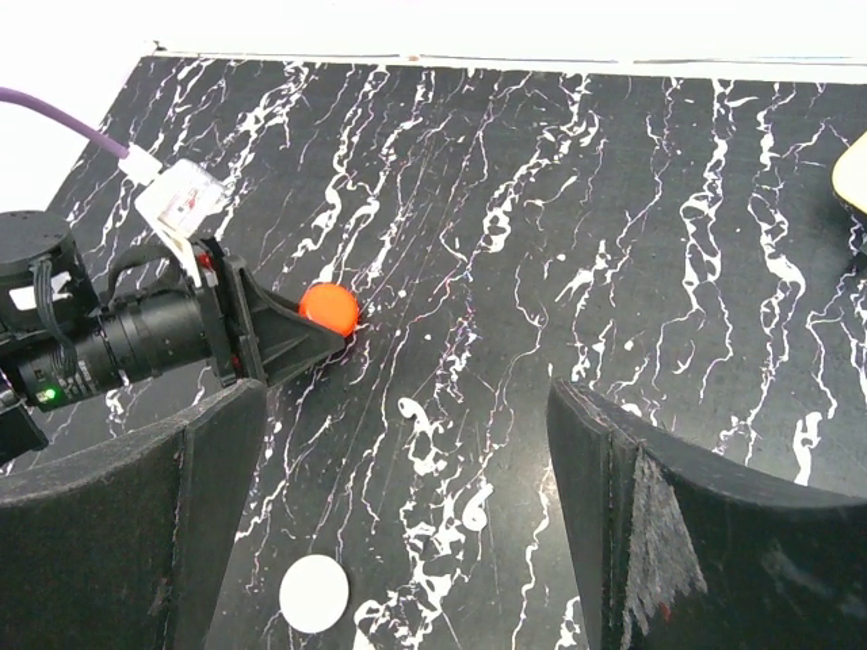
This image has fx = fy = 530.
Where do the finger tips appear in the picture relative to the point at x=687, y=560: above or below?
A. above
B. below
A.
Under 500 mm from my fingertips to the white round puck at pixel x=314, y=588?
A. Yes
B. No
A.
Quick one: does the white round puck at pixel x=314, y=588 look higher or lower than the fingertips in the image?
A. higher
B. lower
B.
